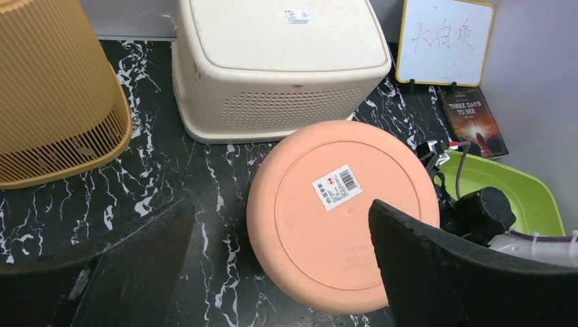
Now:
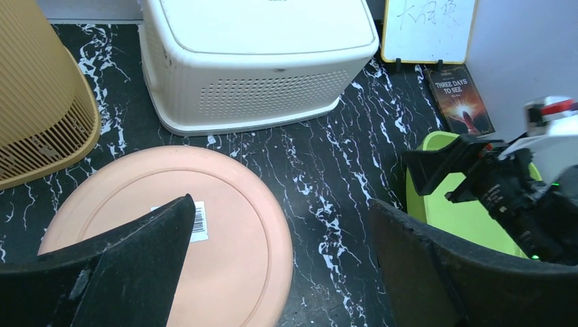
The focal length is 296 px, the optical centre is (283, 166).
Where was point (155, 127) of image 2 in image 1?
[180, 134]
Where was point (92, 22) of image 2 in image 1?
[131, 39]
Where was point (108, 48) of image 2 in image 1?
[143, 61]
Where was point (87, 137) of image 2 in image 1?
[120, 140]
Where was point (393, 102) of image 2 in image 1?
[406, 121]
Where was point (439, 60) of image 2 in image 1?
[453, 83]
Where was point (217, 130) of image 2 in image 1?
[236, 139]
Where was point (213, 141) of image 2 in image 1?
[232, 149]
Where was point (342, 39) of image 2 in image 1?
[356, 60]
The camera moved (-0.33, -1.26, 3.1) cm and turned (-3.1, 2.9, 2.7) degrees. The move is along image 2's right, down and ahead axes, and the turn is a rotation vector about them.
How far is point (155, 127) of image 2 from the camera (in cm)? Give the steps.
In image 1: (180, 134)
Lens distortion: small
Without the rotation = (180, 134) rotated by (3.1, -2.9, -2.7) degrees = (160, 122)
Parallax in x = 160 - 155 = 5 px, too small to triangulate
Estimated depth ≈ 50.6 cm
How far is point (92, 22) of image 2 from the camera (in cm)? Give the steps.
In image 1: (131, 39)
Lens distortion: small
Without the rotation = (131, 39) rotated by (3.1, -2.9, -2.7) degrees = (101, 24)
Parallax in x = 101 - 92 = 9 px, too small to triangulate
Estimated depth ≈ 52.8 cm
